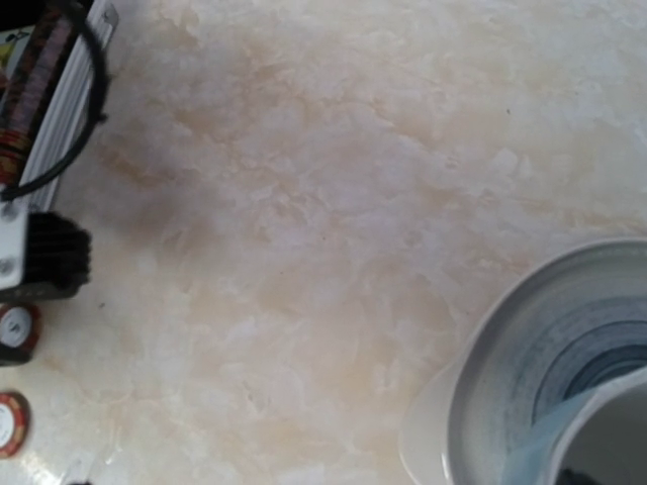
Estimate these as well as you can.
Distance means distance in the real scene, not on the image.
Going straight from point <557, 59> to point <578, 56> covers 1.5 cm.
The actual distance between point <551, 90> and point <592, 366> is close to 17.1 cm.
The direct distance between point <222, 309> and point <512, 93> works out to 21.7 cm.
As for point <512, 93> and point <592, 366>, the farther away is point <512, 93>.
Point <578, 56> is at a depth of 30.5 cm.
